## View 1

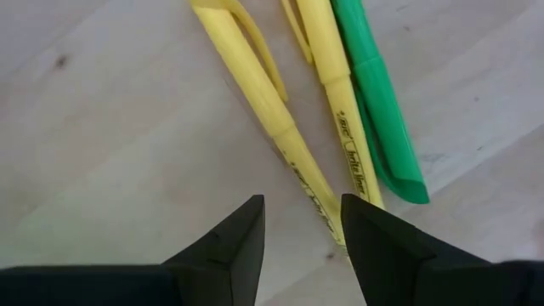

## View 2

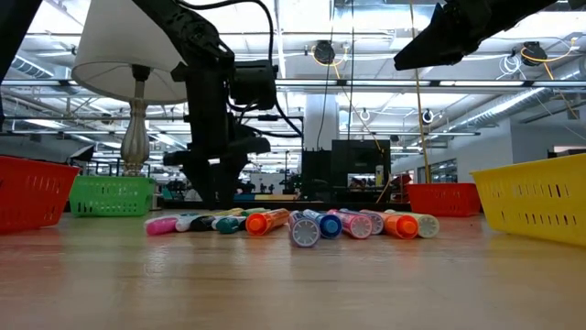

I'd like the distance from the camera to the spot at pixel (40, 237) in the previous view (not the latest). about 12.6 cm
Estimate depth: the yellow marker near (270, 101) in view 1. about 10.9 cm
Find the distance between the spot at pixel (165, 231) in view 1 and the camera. about 12.7 cm
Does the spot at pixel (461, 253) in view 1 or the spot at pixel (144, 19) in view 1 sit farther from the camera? the spot at pixel (144, 19) in view 1
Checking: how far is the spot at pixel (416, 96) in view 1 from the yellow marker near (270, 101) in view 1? about 6.5 cm
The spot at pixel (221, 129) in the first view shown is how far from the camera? about 11.9 cm
